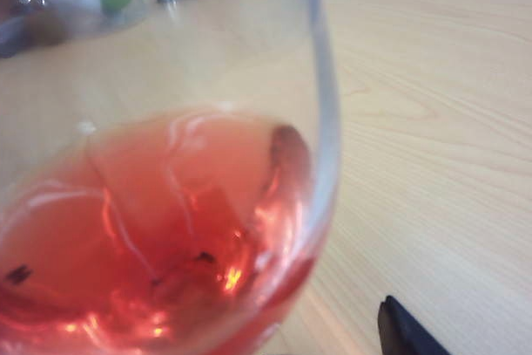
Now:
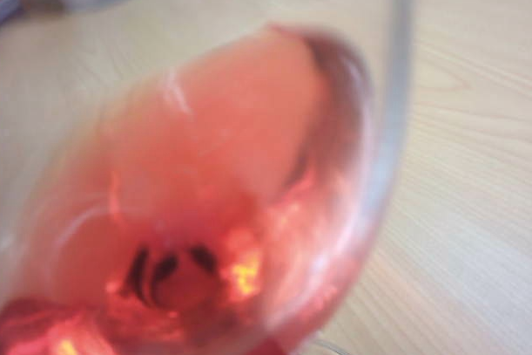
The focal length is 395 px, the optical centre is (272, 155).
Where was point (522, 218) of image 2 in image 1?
[474, 233]
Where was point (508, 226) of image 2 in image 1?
[462, 240]
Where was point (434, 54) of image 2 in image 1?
[408, 86]
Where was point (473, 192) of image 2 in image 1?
[433, 210]
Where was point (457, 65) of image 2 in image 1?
[428, 97]
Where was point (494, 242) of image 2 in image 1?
[448, 253]
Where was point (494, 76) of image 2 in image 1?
[460, 108]
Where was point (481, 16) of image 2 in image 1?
[452, 53]
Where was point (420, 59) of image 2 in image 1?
[396, 91]
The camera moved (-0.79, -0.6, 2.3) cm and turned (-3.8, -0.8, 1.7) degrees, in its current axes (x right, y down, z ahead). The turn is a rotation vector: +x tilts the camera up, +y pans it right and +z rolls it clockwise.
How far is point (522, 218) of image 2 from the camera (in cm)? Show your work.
Match in image 1: (474, 233)
Lens distortion: small
Without the rotation = (474, 233) rotated by (3.8, 0.8, -1.7) degrees = (481, 201)
Parallax in x = 481 - 522 = -41 px
Pixels from centre = 481 - 272 = 209 px
Depth = (focal length · move right - pixels from centre · move ahead) / parallax = (395 · (-0.79) - 209 · 2.3) / (-41) = (-312.05 - 480.7) / (-41) = -792.75 / (-41) = 19.3 cm
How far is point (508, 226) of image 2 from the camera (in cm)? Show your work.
Match in image 1: (462, 240)
Lens distortion: small
Without the rotation = (462, 240) rotated by (3.8, 0.8, -1.7) degrees = (469, 208)
Parallax in x = 469 - 508 = -39 px
Pixels from centre = 469 - 272 = 197 px
Depth = (focal length · move right - pixels from centre · move ahead) / parallax = (395 · (-0.79) - 197 · 2.3) / (-39) = (-312.05 - 453.1) / (-39) = -765.15 / (-39) = 19.6 cm
